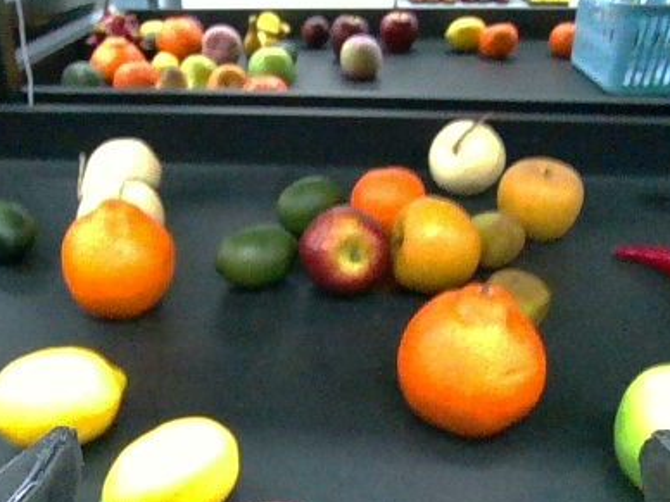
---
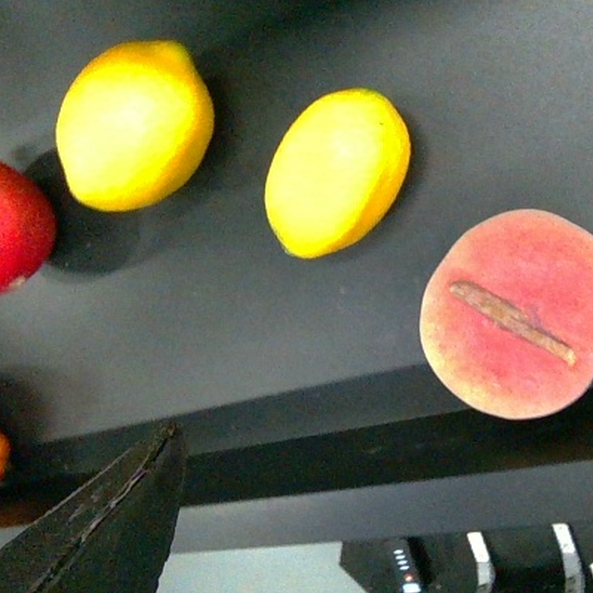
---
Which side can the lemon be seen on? left
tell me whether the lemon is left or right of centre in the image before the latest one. left
